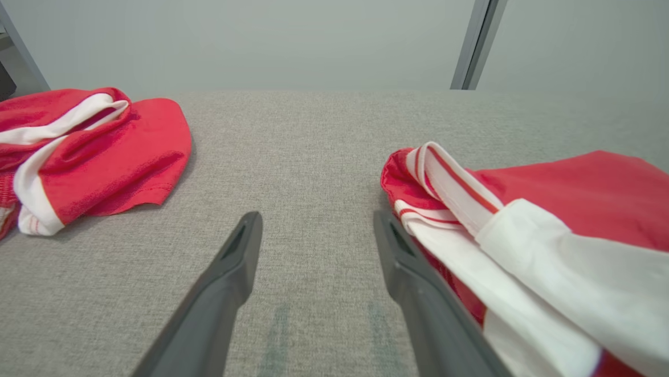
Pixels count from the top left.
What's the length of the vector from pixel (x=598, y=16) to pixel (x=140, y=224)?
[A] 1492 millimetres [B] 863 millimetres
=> B
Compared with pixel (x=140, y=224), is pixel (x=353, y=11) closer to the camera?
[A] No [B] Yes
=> A
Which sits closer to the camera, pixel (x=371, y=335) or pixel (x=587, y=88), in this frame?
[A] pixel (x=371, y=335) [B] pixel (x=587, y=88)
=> A
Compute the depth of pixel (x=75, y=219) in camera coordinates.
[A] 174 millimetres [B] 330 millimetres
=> A
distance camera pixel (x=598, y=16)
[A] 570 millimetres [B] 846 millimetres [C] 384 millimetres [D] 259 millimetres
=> A
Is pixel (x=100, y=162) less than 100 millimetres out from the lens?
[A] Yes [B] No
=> B
